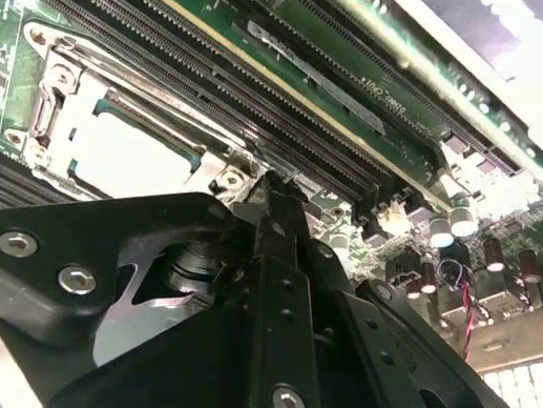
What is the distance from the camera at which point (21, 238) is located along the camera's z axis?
0.226 feet

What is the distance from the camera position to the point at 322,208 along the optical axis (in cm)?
17.4

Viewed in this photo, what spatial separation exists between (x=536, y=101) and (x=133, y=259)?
0.076 m

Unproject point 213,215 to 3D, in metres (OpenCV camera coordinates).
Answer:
(-0.016, 0.003, 0.114)

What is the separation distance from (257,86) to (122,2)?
0.154 feet

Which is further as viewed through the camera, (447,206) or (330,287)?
(447,206)

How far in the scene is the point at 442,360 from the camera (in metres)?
0.098

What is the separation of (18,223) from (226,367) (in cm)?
4.5

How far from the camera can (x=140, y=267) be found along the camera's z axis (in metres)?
0.093

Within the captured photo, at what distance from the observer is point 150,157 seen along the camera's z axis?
15.7 cm

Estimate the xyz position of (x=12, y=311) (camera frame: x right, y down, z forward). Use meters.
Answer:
(-0.042, 0.017, 0.063)

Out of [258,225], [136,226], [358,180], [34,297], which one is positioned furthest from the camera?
[358,180]

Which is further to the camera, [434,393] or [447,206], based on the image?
[447,206]

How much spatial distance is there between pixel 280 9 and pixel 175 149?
6.2 cm

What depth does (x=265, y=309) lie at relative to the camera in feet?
0.258

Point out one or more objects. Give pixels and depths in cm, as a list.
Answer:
- cpu [128,154]: 15.7 cm
- cover [70,100]: 14.4 cm

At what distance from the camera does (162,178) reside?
6.45 inches

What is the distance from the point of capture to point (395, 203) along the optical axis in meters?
0.146
